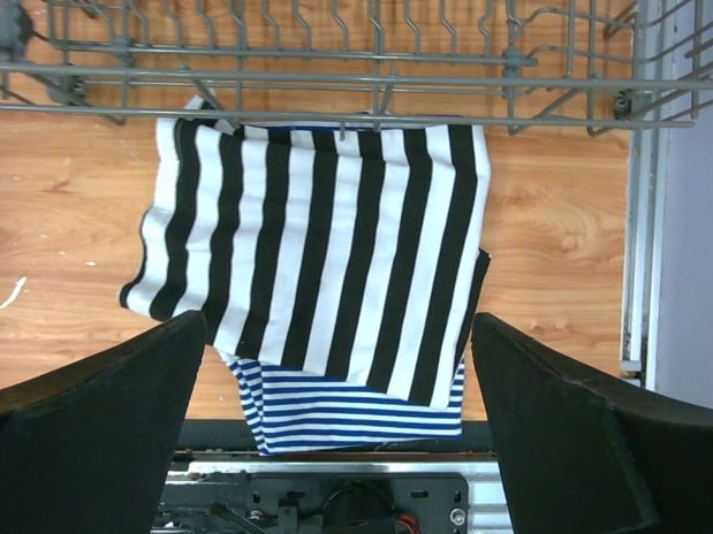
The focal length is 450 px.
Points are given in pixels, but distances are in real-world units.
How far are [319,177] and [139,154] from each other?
0.162 m

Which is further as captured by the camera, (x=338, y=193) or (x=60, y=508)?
(x=338, y=193)

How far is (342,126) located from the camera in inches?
14.08

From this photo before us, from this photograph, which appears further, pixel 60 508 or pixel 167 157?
pixel 167 157

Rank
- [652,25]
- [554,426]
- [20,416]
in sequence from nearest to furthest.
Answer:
[20,416], [554,426], [652,25]

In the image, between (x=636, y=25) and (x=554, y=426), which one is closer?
(x=554, y=426)

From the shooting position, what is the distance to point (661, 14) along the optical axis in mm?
359

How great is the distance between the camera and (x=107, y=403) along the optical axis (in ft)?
0.303

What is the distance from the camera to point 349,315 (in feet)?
1.267

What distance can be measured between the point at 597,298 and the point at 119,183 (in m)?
0.441

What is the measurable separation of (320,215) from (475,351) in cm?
24.6

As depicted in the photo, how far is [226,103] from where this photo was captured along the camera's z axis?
0.388m

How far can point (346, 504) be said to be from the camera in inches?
14.53

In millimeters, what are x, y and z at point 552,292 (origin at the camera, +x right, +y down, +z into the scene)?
(179, 24, 408)

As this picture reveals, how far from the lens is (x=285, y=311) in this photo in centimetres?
38.1

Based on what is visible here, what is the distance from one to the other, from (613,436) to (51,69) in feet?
0.965

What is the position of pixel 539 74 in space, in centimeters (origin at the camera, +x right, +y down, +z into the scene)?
(16.4, -17.3, 39.7)

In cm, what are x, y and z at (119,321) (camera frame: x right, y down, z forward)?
(-20.9, 4.8, 39.3)

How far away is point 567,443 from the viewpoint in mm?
84

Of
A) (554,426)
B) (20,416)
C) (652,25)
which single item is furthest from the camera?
(652,25)

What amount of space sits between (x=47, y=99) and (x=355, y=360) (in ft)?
1.143

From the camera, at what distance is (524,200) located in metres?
0.403

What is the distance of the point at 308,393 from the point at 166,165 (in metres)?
0.228
